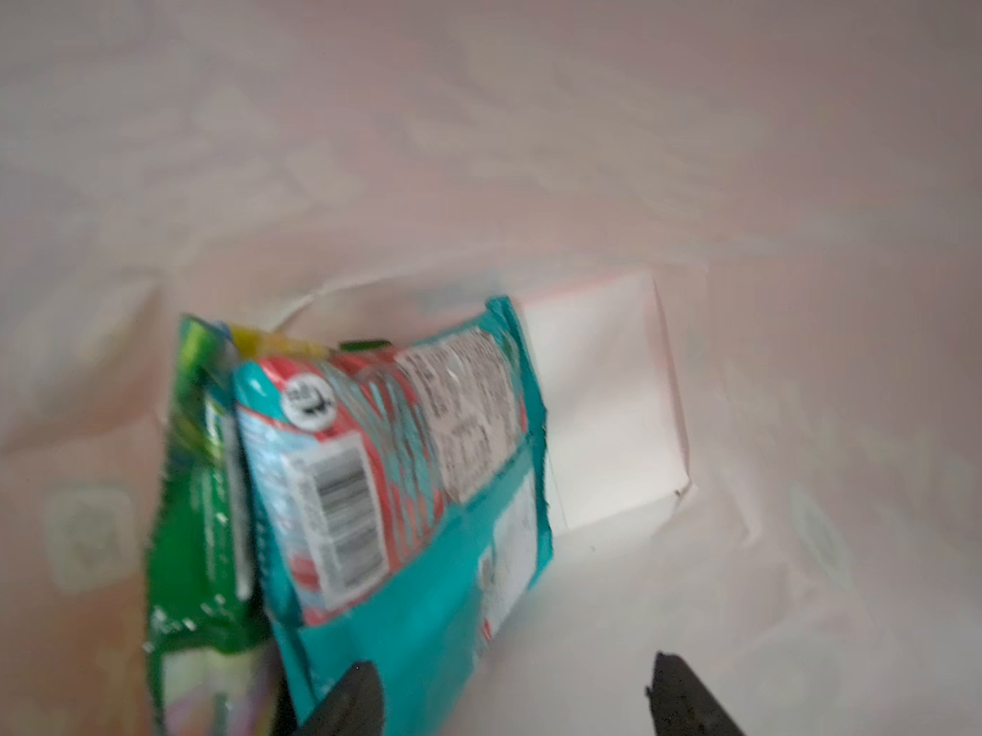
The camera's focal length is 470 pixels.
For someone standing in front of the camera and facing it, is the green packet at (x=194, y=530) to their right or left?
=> right
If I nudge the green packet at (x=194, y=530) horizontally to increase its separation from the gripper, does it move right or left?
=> left
